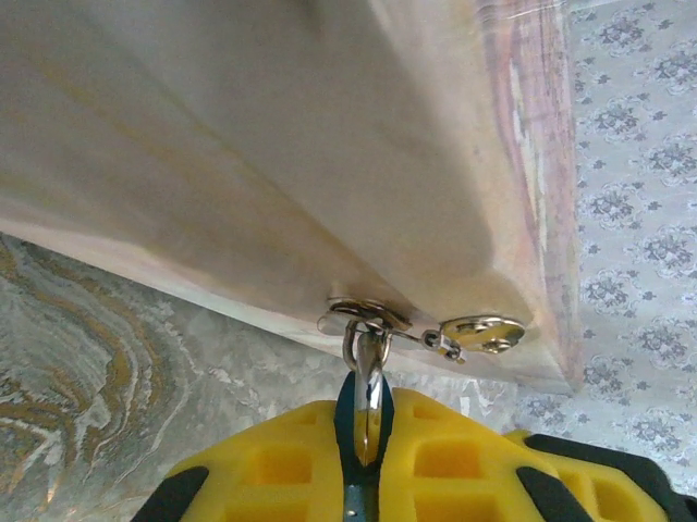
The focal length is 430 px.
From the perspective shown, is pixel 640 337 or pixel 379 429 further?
pixel 640 337

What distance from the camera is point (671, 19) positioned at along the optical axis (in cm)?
54.0

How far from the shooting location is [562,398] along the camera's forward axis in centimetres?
59.4

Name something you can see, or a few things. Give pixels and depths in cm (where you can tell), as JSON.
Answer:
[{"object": "pink pouch", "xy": [327, 163]}, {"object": "tiny blue padlock", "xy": [346, 413], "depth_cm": 7.9}]

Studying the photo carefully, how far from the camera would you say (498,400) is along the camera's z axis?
482mm

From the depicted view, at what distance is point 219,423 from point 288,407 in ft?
0.116

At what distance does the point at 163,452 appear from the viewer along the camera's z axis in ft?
0.414

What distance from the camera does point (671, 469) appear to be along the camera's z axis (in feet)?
1.728

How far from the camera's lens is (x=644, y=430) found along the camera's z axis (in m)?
0.543

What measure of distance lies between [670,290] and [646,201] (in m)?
0.118

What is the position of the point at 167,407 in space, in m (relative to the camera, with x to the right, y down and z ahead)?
(-0.056, 0.043, 0.126)

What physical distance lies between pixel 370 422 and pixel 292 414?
0.016m

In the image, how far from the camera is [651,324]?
54.3 centimetres

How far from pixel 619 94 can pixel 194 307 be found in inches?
25.30

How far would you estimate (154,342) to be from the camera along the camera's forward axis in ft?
0.399

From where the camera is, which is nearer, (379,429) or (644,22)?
(379,429)

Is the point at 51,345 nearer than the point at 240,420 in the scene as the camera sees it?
Yes

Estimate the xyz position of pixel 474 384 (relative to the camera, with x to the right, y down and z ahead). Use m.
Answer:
(0.112, 0.114, 0.396)
